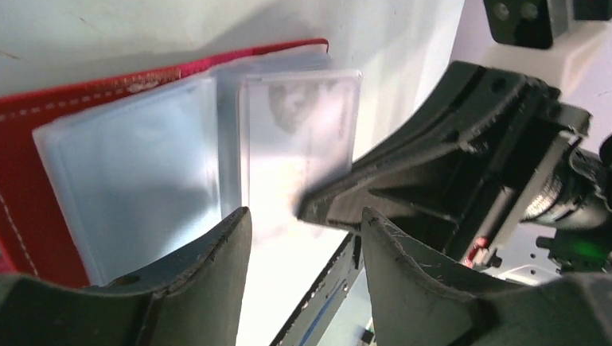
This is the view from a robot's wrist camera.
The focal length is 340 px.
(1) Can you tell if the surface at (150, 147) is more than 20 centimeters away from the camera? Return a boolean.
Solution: False
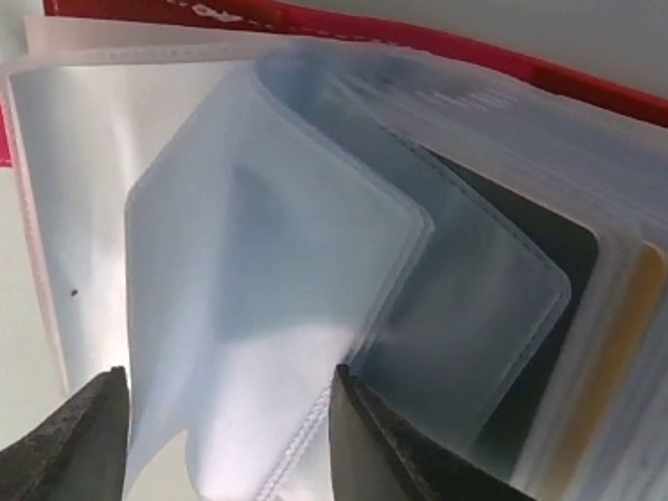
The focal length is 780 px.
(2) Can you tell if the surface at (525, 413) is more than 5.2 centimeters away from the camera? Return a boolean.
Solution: True
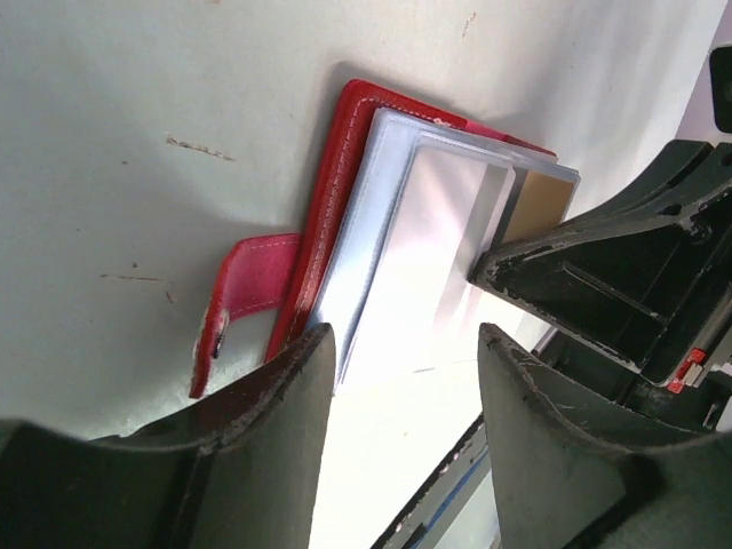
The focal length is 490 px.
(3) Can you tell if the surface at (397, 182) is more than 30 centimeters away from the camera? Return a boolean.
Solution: False
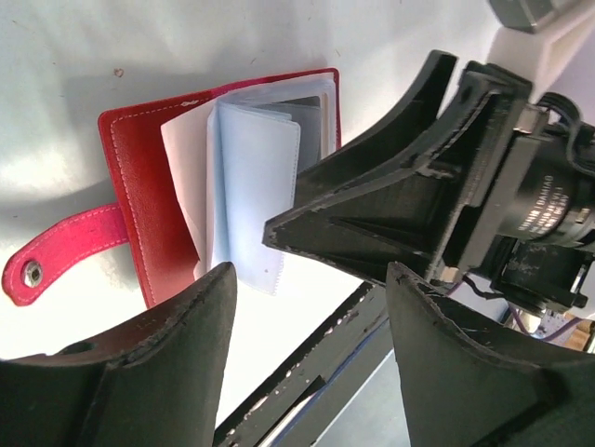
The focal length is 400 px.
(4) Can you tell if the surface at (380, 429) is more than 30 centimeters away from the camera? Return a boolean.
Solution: True
